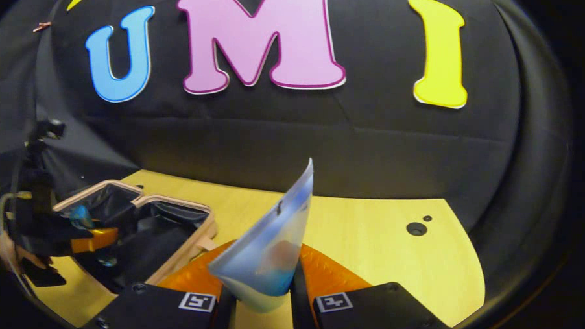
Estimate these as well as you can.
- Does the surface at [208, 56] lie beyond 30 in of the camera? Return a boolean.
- false
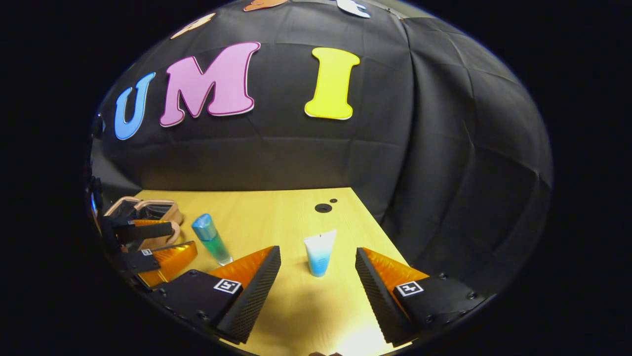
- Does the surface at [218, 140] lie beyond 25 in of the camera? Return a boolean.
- false
